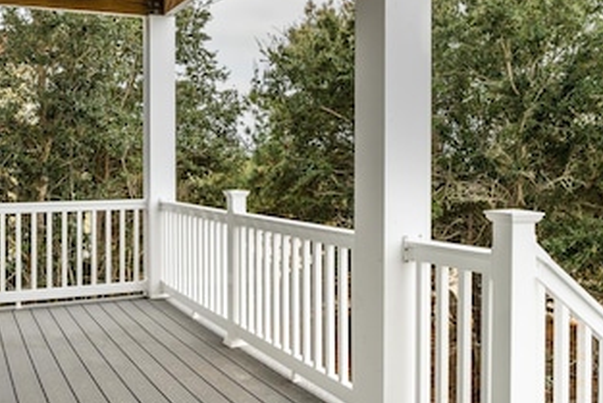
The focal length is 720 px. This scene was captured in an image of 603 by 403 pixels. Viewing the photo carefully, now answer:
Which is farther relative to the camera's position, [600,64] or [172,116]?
[600,64]

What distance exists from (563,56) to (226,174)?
16.4 feet

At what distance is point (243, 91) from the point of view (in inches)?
433

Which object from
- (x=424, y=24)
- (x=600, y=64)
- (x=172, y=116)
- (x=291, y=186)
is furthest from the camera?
(x=291, y=186)

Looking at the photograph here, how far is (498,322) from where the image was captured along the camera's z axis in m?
2.46

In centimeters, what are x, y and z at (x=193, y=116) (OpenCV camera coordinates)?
(-164, -127, 1088)

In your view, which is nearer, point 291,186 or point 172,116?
point 172,116

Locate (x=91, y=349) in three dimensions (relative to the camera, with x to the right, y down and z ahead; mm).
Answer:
(-1374, 971, 4634)

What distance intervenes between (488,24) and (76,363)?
6695 mm

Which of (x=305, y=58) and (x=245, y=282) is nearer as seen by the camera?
(x=245, y=282)

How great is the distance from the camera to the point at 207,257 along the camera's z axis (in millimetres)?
5300

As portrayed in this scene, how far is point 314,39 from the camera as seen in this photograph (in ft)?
33.3

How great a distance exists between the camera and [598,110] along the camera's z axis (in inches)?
320

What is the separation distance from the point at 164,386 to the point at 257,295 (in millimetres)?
867

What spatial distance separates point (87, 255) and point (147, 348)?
544cm

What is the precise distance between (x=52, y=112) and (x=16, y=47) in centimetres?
95

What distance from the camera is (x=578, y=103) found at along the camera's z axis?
8.22 meters

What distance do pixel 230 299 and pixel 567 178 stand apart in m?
4.88

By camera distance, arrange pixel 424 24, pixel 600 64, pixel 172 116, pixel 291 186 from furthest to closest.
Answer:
pixel 291 186 > pixel 600 64 > pixel 172 116 > pixel 424 24

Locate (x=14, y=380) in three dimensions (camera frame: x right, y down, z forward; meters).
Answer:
(-1.61, 1.00, 3.96)

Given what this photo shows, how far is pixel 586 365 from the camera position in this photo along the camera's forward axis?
2453mm

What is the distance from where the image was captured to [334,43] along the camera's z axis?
997cm

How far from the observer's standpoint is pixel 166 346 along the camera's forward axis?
4744 millimetres
